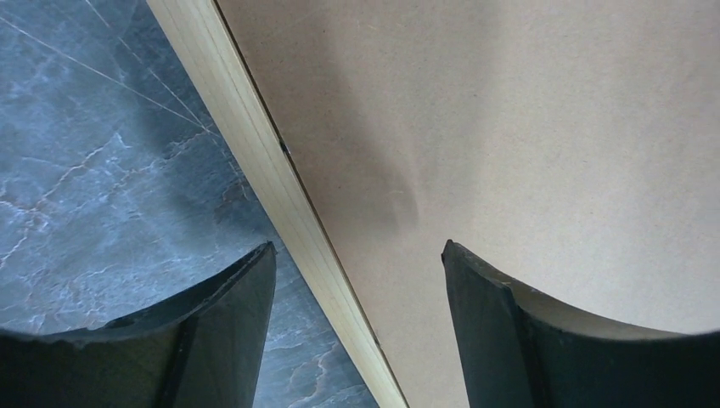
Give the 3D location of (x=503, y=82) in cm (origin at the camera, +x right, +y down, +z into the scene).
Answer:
(5.5, -5.0, 14.8)

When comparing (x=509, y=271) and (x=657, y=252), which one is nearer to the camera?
(x=509, y=271)

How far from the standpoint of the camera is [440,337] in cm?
21.8

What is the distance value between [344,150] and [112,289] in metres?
0.114

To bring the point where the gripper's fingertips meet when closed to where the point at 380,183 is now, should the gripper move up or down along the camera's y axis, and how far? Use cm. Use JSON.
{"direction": "up", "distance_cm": 2.8}

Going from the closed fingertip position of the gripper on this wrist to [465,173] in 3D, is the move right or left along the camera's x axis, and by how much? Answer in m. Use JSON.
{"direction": "right", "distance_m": 0.047}

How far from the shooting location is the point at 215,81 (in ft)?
0.382

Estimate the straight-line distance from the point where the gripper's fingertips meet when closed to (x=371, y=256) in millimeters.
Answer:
26

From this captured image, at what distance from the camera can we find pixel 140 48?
112 mm

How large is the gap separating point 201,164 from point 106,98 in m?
0.035

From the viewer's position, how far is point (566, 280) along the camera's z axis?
22.5 cm

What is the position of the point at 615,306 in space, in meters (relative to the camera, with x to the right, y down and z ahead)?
(0.175, 0.071, 0.256)

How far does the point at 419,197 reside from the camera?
0.531 feet

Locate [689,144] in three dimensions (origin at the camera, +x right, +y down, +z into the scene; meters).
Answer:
(0.169, -0.032, 0.191)

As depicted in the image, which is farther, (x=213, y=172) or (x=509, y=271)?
(x=509, y=271)

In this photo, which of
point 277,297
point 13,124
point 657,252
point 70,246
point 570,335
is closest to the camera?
point 570,335

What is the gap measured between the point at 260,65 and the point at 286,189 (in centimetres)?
4.6

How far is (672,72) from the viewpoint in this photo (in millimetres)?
164

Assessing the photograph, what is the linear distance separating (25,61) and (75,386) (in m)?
0.107

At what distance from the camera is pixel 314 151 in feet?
0.462

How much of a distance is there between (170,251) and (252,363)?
0.065 meters

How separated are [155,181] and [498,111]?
0.453 feet

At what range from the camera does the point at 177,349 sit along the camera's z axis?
0.228 ft

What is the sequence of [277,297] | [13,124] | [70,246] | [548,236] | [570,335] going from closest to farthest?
[570,335] → [13,124] → [70,246] → [277,297] → [548,236]

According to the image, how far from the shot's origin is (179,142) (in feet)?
0.424

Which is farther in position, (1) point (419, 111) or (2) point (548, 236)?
(2) point (548, 236)

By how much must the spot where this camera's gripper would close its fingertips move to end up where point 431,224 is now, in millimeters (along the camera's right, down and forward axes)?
(33, -9, 24)
